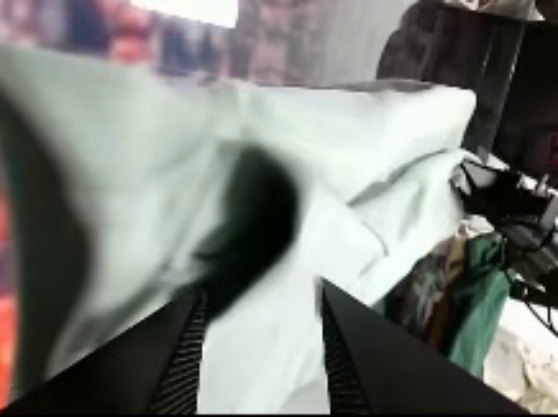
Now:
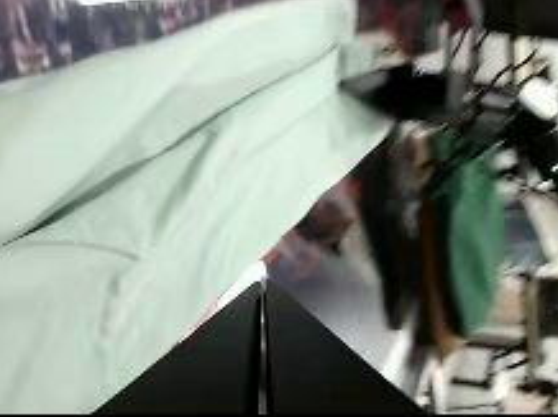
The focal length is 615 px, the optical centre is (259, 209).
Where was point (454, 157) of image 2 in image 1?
[484, 264]
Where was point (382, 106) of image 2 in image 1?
[464, 201]
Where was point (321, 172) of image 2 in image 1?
[422, 238]
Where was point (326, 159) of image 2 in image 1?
[427, 229]
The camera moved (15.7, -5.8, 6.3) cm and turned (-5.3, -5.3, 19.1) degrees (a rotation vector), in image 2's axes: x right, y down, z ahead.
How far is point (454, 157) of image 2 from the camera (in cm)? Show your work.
Same point in image 1: (484, 264)
Lens distortion: small
With the camera's turn undone = (484, 264) rotated by (5.3, 5.3, -19.1) degrees = (547, 120)
Parallax in x = 547 - 454 = 93 px
Pixels from centre = 547 - 259 = 288 px
Depth = (focal length * move right - pixels from centre * move ahead) / parallax = (615 * 15.7 - 288 * 6.3) / 93 = (9655.5 - 1814.4) / 93 = 7841.1 / 93 = 84.3 cm
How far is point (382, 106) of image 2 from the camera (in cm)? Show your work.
Same point in image 1: (464, 201)
Lens distortion: small
With the camera's turn undone = (464, 201) rotated by (5.3, 5.3, -19.1) degrees = (507, 64)
Parallax in x = 507 - 382 = 125 px
Pixels from centre = 507 - 259 = 248 px
Depth = (focal length * move right - pixels from centre * move ahead) / parallax = (615 * 15.7 - 248 * 6.3) / 125 = (9655.5 - 1562.4) / 125 = 8093.1 / 125 = 64.7 cm
